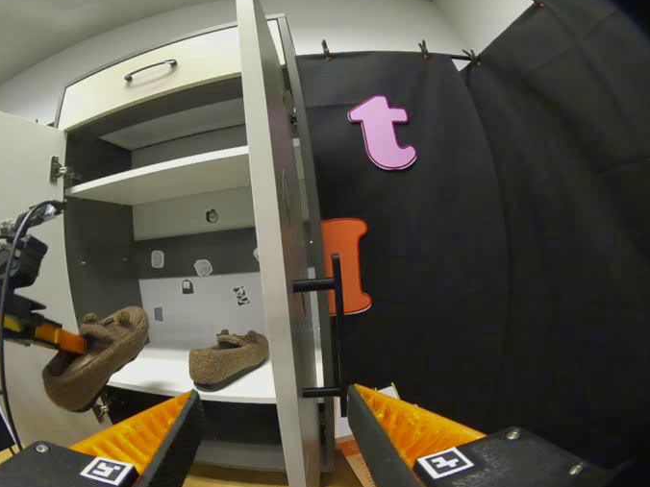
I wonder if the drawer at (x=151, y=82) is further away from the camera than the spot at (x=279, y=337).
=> Yes.
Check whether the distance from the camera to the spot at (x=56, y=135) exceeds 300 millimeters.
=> Yes.
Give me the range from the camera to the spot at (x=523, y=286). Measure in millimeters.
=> Roughly 789 millimeters.
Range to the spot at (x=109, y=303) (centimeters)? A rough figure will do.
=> 59 centimeters.
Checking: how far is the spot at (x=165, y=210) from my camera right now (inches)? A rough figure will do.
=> It's about 29 inches away.
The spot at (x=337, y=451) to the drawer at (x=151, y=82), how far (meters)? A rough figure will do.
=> 0.85 meters or so.
